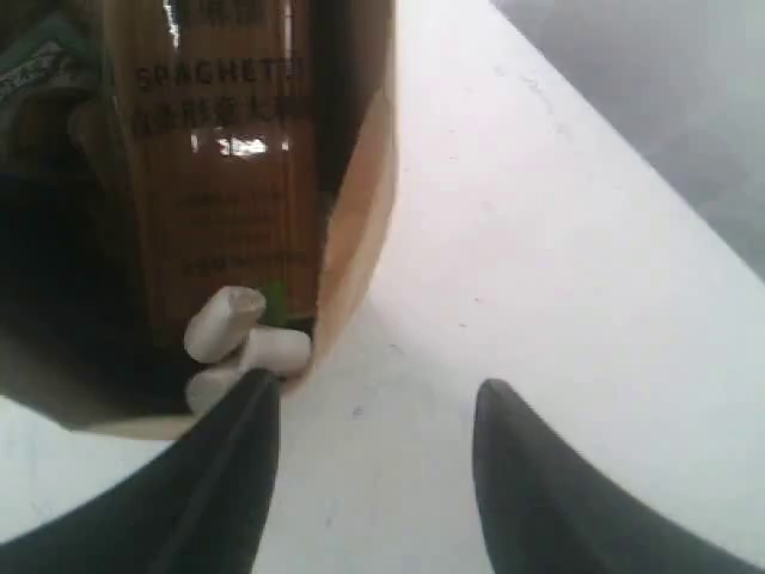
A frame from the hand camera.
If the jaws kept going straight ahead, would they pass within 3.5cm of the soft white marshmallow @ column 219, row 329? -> no
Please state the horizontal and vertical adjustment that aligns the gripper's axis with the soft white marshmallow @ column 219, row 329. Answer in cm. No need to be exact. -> left by 7cm and down by 4cm
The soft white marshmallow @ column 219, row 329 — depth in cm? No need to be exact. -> 25cm
